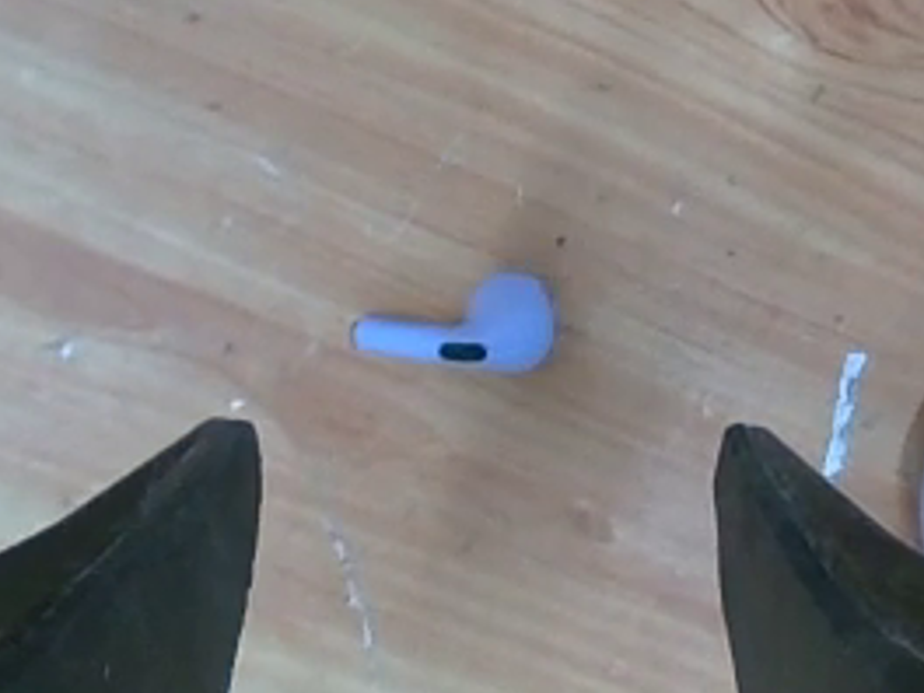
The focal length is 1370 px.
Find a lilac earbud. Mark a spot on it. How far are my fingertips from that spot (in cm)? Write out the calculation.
Where the fingertips would meet: pixel (483, 464), depth ≈ 14.9 cm
Lilac earbud: pixel (502, 337), depth ≈ 21.9 cm
Forward = object depth − fingertip depth = 21.9 − 14.9 = 7.0 cm
Right of the fingertips ≈ 0.0 cm
Down from the fingertips ≈ -1.1 cm
Total distance = √(forward² + right² + down²) = √(7.0² + 0.0² + (-1.1)²) = 7.1 cm
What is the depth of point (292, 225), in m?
0.227
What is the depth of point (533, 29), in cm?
22.7
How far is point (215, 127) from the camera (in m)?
0.225
